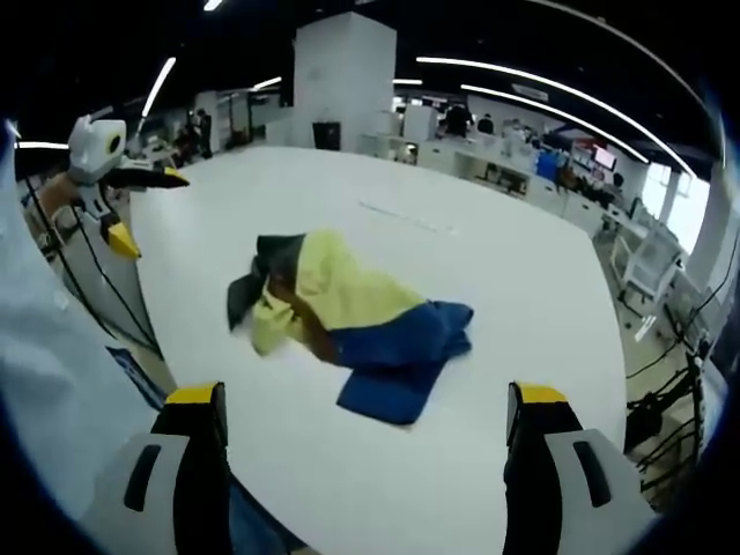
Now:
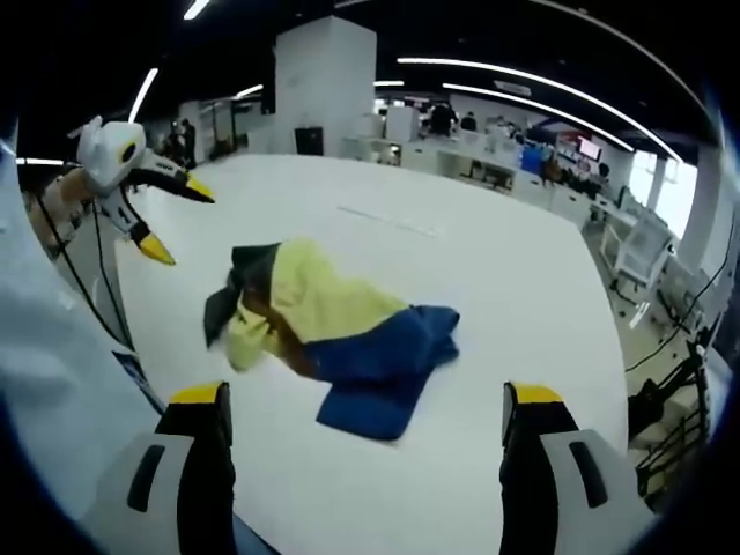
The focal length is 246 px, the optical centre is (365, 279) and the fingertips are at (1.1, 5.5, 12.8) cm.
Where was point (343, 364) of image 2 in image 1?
[364, 352]
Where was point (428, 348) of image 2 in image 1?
[443, 341]
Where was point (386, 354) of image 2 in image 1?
[404, 344]
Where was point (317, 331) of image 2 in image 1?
[341, 319]
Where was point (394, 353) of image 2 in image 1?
[412, 343]
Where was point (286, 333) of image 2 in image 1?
[310, 320]
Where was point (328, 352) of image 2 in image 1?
[351, 339]
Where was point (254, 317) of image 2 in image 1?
[280, 303]
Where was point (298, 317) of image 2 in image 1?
[323, 305]
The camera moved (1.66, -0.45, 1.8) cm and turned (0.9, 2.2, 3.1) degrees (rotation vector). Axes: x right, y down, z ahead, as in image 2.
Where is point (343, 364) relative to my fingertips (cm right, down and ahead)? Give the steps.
In image 1: (364, 352)
Lens distortion: small
With the camera's turn undone = (364, 352) rotated by (-0.9, -2.2, -3.1) degrees = (359, 356)
Parallax in x = 359 − 343 = 16 px
Pixels from centre = 359 − 365 = -6 px
Depth = (focal length × move right − pixels from centre × move ahead) ÷ parallax = (246 × 1.66 − (-6) × 1.8) ÷ 16 = (408.36 − (-10.8)) ÷ 16 = 419.16 ÷ 16 = 26.2 cm
Right of the camera ≈ -2.5 cm
Down from the camera ≈ 9.6 cm
From the fingertips = (right, down, depth) − fingertips = (-2.5, 9.6, 26.2) − (1.1, 5.5, 12.8) = (-3.6, 4.1, 13.4) cm
Is that point where the fingertips would close? no
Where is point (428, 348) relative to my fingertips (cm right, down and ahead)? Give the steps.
In image 1: (443, 341)
Lens distortion: small
With the camera's turn undone = (443, 341) rotated by (-0.9, -2.2, -3.1) degrees = (436, 340)
Parallax in x = 436 − 428 = 8 px, too small to triangulate
Estimated depth ≈ 23.7 cm
Right of the camera ≈ 6.3 cm
Down from the camera ≈ 7.1 cm
From the fingertips = (right, down, depth) − fingertips = (6.3, 7.1, 23.7) − (1.1, 5.5, 12.8) = (5.2, 1.6, 10.9) cm
Is that point where the fingertips would close? no
